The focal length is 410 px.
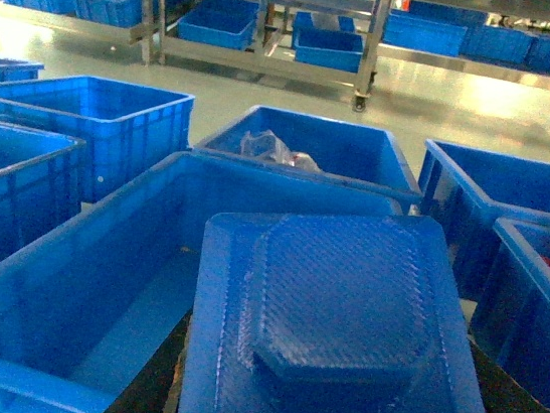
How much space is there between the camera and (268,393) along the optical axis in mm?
59

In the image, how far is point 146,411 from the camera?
0.060 meters

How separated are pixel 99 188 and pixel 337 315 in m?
0.745

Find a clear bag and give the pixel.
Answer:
(269, 147)

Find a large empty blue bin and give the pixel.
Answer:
(100, 268)

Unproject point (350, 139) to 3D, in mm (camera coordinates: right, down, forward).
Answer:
(185, -165, 1006)

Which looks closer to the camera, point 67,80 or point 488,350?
point 488,350

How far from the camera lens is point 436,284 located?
67 millimetres

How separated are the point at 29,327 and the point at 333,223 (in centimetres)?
32.2

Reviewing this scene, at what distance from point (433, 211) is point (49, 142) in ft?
2.355

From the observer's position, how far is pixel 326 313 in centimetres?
6.2

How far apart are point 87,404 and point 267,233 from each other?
18.5 cm

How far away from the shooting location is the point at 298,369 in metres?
0.058

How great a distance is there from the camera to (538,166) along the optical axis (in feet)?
3.174

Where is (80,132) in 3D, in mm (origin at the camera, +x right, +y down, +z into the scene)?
(-329, -125, 693)

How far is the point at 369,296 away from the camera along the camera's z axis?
0.210 feet

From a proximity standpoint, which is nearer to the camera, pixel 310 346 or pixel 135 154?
pixel 310 346

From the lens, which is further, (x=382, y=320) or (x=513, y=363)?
(x=513, y=363)

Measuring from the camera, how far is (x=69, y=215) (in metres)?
0.572
